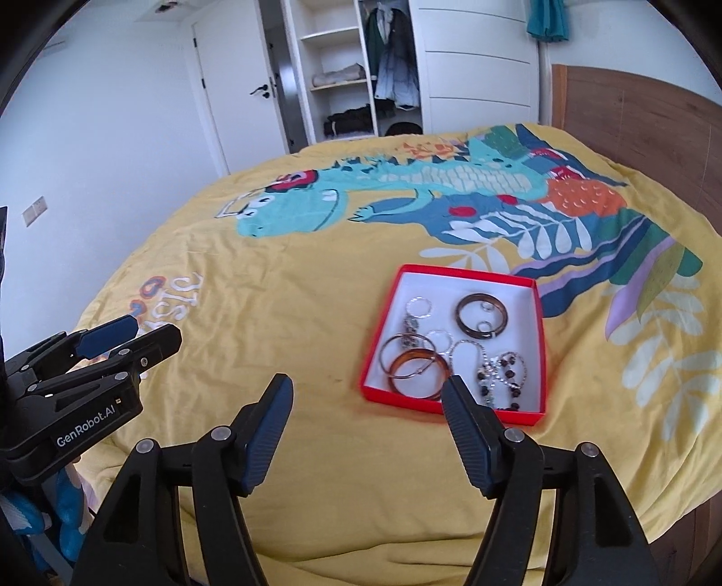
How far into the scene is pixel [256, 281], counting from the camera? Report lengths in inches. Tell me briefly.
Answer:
Roughly 19.6 inches from the viewpoint.
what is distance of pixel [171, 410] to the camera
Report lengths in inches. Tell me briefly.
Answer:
Roughly 12.1 inches.
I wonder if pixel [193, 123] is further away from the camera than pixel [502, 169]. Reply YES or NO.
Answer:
YES.
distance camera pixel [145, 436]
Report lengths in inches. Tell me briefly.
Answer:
Depth: 10.7 inches.
